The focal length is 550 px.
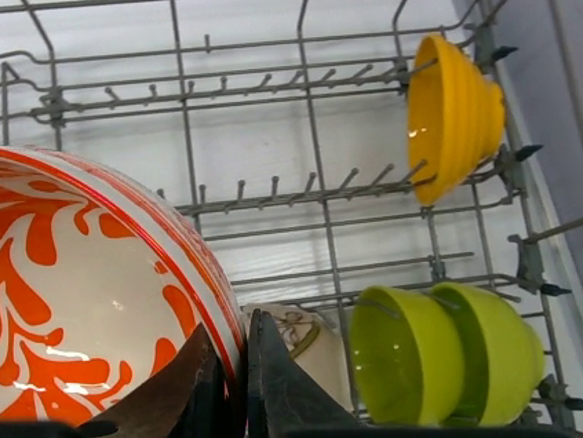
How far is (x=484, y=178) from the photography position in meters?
0.47

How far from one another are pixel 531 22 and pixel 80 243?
1.778 feet

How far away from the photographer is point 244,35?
522 mm

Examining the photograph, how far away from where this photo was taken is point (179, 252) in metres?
0.12

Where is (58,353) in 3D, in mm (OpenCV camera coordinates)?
(-74, 43, 166)

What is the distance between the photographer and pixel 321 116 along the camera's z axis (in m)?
0.51

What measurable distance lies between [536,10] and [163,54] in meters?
0.36

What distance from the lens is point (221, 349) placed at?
0.372ft

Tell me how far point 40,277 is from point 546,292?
379mm

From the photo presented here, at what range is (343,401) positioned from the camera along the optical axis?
32.9 cm

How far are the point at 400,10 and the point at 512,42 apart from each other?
13.8 centimetres

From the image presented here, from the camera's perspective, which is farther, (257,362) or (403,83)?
(403,83)

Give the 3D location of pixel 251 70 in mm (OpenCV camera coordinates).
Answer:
(-37, -134, 501)

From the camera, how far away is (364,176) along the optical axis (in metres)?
0.50

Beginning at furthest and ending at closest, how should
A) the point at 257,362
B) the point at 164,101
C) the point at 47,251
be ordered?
1. the point at 164,101
2. the point at 47,251
3. the point at 257,362

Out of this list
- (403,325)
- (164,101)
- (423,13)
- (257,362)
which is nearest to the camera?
(257,362)

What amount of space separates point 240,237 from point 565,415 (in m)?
0.29

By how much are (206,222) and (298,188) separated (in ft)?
0.29

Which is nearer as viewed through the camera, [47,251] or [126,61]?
[47,251]

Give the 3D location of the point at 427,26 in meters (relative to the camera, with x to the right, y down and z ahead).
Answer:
(0.133, -0.188, 0.554)

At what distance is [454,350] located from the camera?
34.4 centimetres

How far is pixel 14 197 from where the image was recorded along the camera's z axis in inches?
5.87

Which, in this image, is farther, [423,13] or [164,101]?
[423,13]
